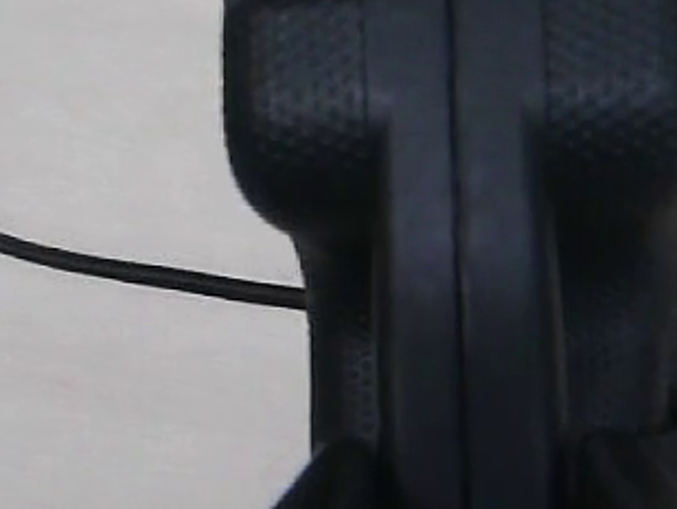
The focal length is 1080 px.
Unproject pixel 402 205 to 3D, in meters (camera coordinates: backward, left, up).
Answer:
(-0.105, -0.006, 0.005)

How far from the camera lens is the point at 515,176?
0.337ft

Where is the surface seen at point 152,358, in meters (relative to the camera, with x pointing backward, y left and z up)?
(-0.361, 0.061, -0.034)

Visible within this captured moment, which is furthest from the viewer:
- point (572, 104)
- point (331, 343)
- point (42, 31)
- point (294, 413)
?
point (42, 31)

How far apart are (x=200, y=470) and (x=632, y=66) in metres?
0.274

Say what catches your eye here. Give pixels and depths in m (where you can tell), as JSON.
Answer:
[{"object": "case", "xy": [472, 108], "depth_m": 0.104}, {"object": "black cord", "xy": [69, 264]}]

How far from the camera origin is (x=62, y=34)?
1.279 feet

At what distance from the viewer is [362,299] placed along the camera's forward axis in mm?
125

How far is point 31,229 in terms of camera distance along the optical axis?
38.2 centimetres

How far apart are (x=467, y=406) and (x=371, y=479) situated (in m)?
0.012

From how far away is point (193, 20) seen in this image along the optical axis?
37.5 cm

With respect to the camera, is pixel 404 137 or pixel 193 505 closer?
pixel 404 137

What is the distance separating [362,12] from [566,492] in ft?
0.168

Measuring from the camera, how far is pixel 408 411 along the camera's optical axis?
0.104m

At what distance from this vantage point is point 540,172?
0.104m

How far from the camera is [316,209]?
11.2 cm

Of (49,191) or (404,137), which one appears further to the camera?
(49,191)

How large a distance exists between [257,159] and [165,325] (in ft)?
0.849
